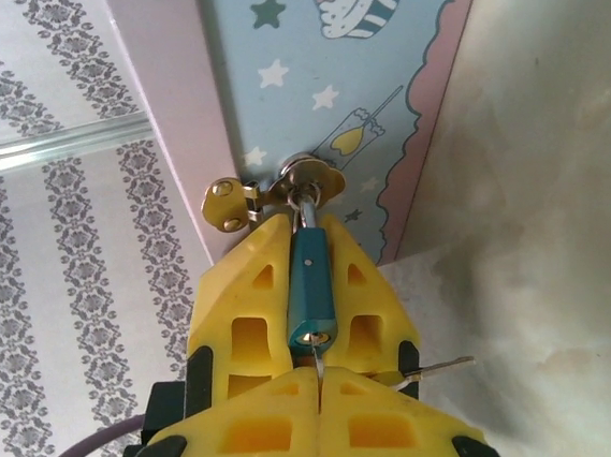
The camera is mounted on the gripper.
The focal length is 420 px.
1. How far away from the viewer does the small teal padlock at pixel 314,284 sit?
Roughly 9.5 centimeters
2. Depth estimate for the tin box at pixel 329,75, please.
Roughly 9.2 centimeters
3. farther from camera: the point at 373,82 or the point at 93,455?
The point at 93,455
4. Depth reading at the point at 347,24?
Roughly 8.4 centimeters
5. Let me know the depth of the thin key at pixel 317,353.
Roughly 9.9 centimeters
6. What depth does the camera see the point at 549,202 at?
Roughly 8.7 centimeters
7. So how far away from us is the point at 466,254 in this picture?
Roughly 12.7 centimeters
